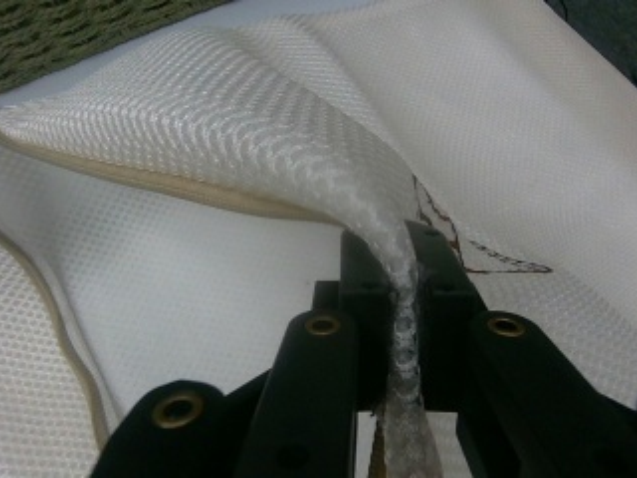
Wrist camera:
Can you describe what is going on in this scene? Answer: Your black gripper is pinching a fold of white mesh fabric, which looks like a laundry bag with tan edging. More of the white fabric is spread out behind and to the left. A green, coarsely textured piece of material shows in the top left corner.
How much farther than the spot at pixel (84, 397) is the spot at pixel (357, 42) from the camera (millimetres)? Answer: 90
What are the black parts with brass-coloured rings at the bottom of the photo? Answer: They are the fingers of your gripper.
What depth does the camera see the bag near (172, 299) at (millimetres)? Answer: 231
Nearer to camera: the spot at pixel (377, 333), or the spot at pixel (596, 192)? Answer: spot at pixel (377, 333)
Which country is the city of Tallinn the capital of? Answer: Tallinn is the capital of Estonia.
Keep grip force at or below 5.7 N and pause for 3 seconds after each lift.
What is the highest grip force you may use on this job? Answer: 5.7 N
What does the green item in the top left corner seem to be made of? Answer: Coarse knitted or woven fabric
How far is the tan zipper near (22, 257) from where the picture was taken (millimetres)? Answer: 234
